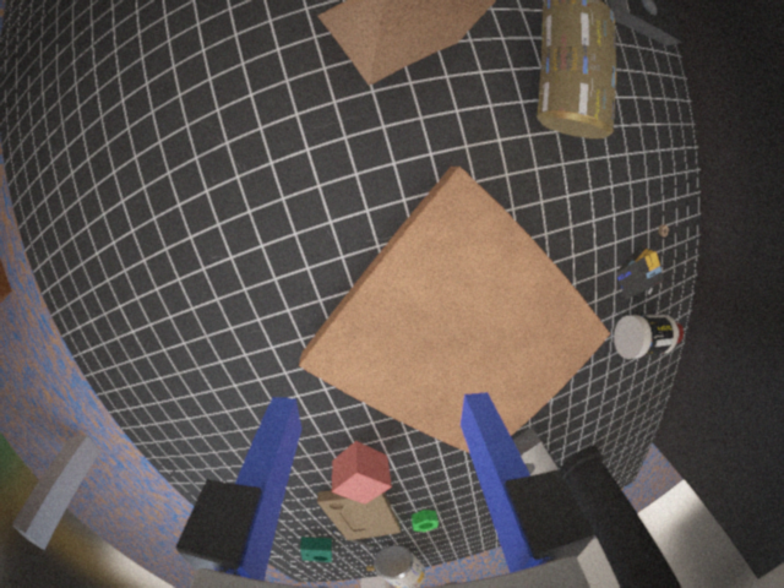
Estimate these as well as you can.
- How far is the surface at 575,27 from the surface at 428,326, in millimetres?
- 280 mm
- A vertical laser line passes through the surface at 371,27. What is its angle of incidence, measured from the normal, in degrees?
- 90°
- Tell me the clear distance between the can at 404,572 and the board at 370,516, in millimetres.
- 83 mm
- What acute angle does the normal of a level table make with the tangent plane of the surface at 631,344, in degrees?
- 0°
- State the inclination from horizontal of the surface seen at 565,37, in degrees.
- 57°
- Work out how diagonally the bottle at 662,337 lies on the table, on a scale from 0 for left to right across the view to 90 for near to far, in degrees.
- 4°
